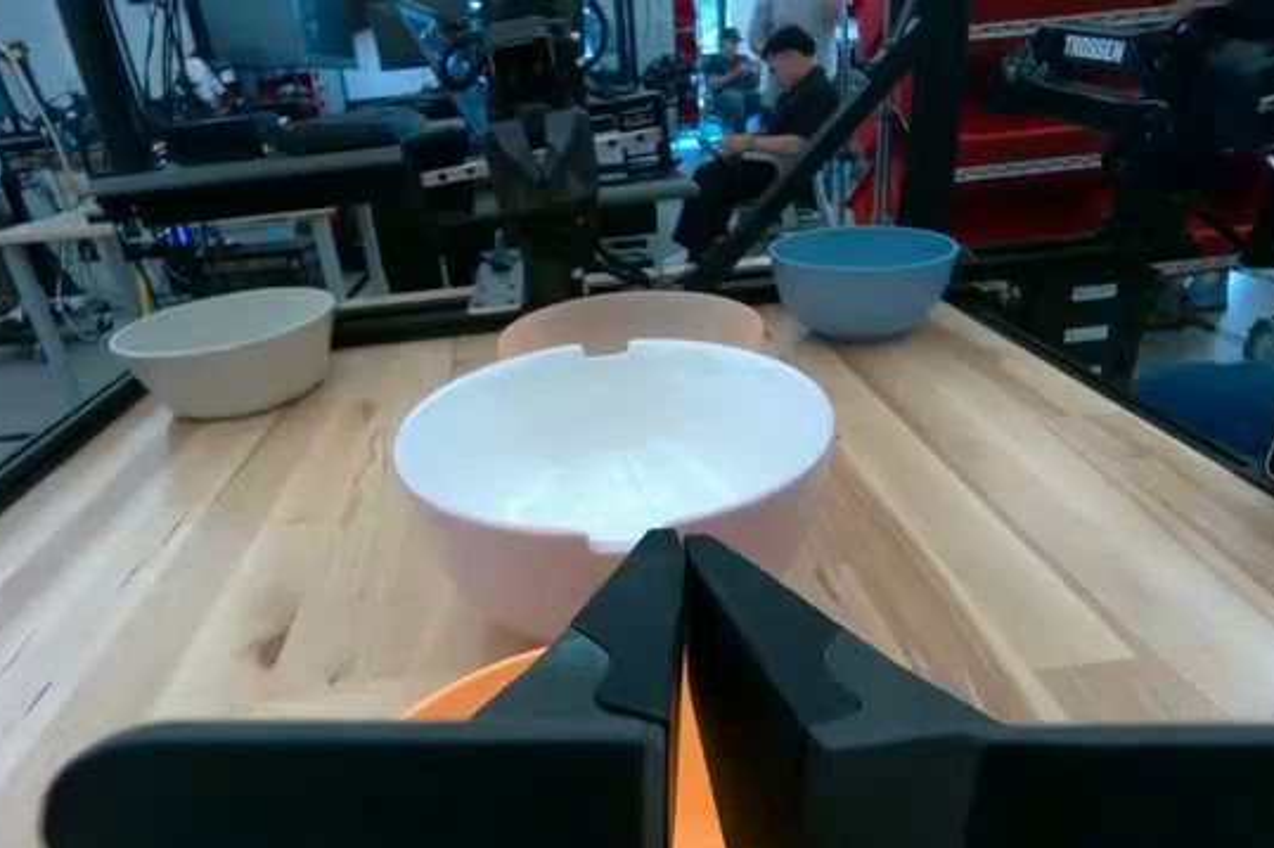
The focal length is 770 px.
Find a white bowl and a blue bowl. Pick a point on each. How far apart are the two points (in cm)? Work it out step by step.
White bowl: pixel (226, 354), depth ≈ 55.7 cm
Blue bowl: pixel (863, 273), depth ≈ 58.2 cm
Gap in the image plane ≈ 47.7 cm
Depth gap = 58.2 - 55.7 = 2.5 cm
Straight-line distance = √(gap in the image plane² + depth gap²) = √(47.7² + 2.5²) = 47.8 cm
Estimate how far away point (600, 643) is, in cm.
7.1
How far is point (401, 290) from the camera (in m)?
1.066
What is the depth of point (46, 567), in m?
0.429
